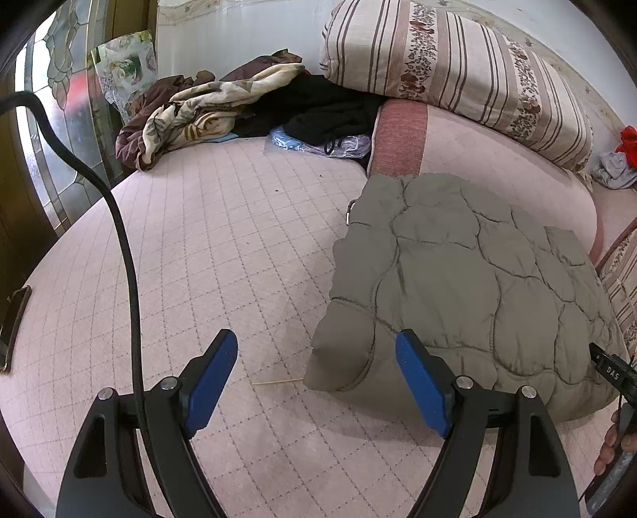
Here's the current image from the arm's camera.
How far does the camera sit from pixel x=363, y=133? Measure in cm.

It's roughly 52.2 centimetres from the lens.

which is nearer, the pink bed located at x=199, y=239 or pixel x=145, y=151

The pink bed located at x=199, y=239 is closest.

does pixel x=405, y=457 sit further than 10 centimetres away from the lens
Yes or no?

Yes

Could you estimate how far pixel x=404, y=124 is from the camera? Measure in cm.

Pixel x=404, y=124 sits about 44.5 centimetres away.

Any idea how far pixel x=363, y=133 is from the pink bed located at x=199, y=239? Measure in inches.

My estimate is 17.7 inches.

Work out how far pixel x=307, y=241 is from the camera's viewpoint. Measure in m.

That's 0.330 metres.

